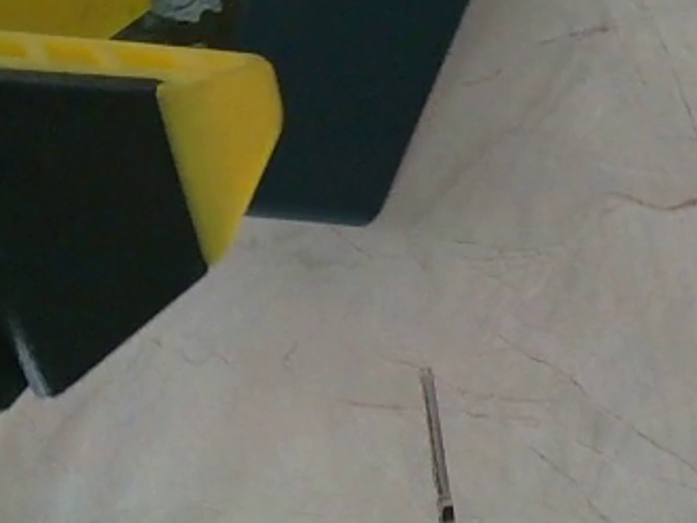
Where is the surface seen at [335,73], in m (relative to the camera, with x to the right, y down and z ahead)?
(-0.003, -0.052, 0.233)

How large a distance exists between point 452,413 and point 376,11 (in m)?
0.119

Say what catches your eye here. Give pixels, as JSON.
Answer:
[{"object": "thin silvery key", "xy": [437, 441]}]

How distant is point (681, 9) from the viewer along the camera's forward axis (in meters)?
0.200

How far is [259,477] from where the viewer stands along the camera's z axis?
318 mm

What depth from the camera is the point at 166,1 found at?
0.761 feet

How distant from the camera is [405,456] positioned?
26.3cm

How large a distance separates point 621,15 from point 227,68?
0.117 m

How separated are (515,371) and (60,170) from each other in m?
0.144

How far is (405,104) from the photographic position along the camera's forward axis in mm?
256

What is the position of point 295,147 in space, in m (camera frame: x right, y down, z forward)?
(-0.014, -0.032, 0.236)

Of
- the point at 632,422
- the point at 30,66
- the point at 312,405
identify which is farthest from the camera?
the point at 312,405

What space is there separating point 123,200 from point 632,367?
0.133 m

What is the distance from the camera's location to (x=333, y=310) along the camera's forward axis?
29.1 centimetres

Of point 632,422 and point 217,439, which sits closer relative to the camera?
point 632,422

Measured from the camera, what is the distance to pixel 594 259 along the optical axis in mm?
216

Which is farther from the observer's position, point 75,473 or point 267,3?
point 75,473

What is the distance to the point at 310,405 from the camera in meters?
0.298
